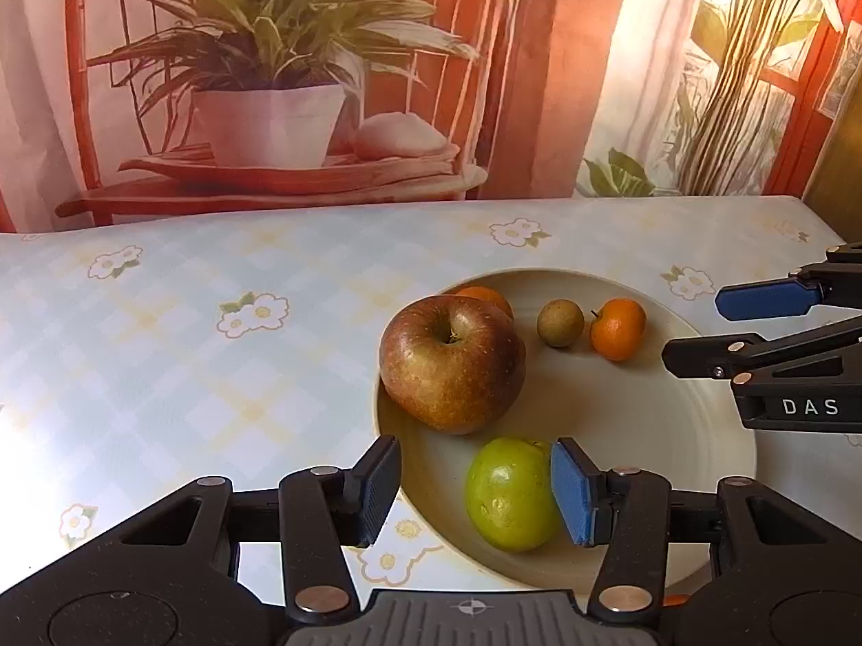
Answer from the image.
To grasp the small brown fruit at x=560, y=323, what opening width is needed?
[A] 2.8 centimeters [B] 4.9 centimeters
A
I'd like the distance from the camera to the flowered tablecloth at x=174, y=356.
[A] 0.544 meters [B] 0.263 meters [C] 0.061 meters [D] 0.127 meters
B
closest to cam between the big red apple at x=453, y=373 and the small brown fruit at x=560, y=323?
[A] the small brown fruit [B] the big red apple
B
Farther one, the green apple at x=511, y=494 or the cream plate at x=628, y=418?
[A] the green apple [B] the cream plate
B
